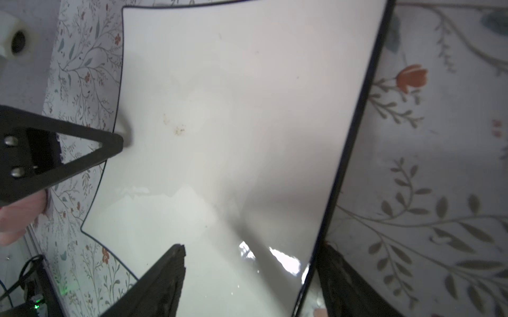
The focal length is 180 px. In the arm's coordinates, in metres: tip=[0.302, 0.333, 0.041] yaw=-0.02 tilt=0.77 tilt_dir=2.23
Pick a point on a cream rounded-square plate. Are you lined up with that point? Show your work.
Cream rounded-square plate: pixel (242, 77)
Going straight down, the gripper lands at: (264, 244)
Gap right in the image ≈ -0.006 m
Gap up in the image ≈ 0.095 m
Image right, in the arm's axes = (cos(yaw), sin(yaw)) = (cos(-0.02), sin(-0.02)) = (1.000, -0.020)
Image up, in the arm's axes = (-sin(yaw), cos(yaw)) = (0.020, 1.000)
Move = gap right × image right + gap up × image up = -0.006 × (1.000, -0.020) + 0.095 × (0.020, 1.000) = (-0.004, 0.095) m
Goal = tip + move = (0.302, 0.333) + (-0.004, 0.095) = (0.298, 0.428) m
Distance to move = √((-0.004)² + 0.095²) = 0.095 m
Lined up (within 0.02 m)? 0.095 ≥ 0.02, so no
